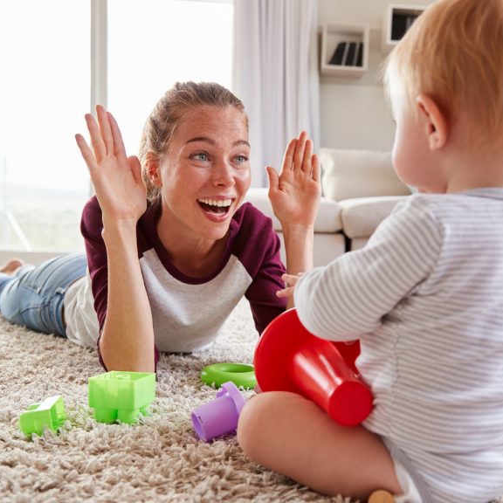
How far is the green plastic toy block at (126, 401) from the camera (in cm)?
103.9
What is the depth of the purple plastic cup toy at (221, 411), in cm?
99.8
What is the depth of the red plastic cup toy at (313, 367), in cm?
89.7
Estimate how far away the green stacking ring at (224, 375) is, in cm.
131.4
